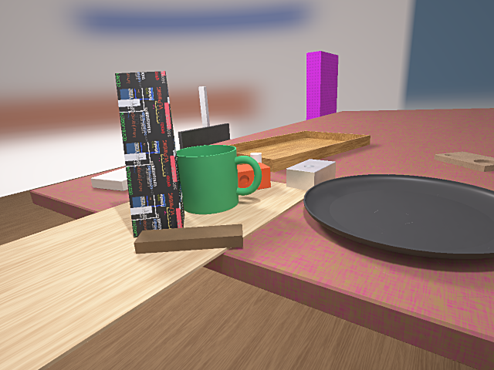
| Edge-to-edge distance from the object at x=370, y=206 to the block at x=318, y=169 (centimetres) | 1 |
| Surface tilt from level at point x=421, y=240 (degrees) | 0 |
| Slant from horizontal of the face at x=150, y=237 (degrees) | 1 |
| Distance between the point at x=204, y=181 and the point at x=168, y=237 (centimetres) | 9 |
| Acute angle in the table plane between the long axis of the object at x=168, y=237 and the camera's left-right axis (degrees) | 2 |
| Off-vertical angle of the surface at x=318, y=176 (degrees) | 1 |
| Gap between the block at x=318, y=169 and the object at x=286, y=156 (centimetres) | 7 |
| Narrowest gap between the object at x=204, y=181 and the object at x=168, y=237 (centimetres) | 6 |
